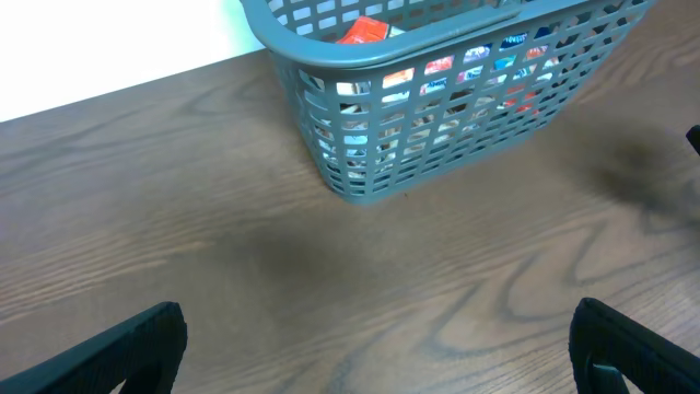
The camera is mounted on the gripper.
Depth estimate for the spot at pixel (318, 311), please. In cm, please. Somewhere near 41.4 cm.
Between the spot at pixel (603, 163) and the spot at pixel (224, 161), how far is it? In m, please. Roughly 0.557 m.
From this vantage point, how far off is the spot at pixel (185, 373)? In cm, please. 38.1 cm, roughly.
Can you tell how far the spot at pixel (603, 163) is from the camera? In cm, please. Approximately 51.6 cm.
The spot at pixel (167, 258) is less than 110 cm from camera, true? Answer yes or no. yes
